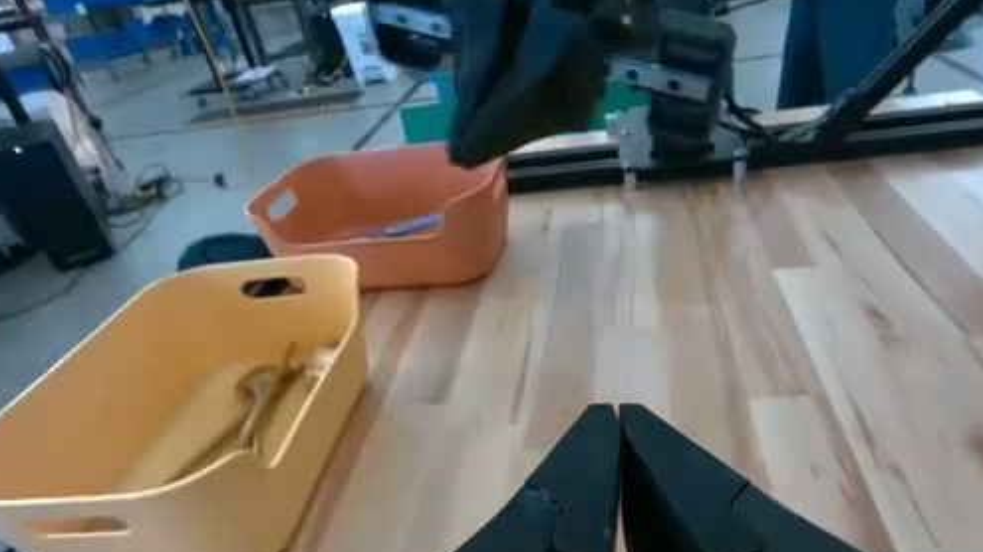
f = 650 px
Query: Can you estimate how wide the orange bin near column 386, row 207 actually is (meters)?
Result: 0.204 meters, roughly.
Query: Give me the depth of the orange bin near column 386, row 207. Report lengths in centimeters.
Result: Around 63.2 centimeters.
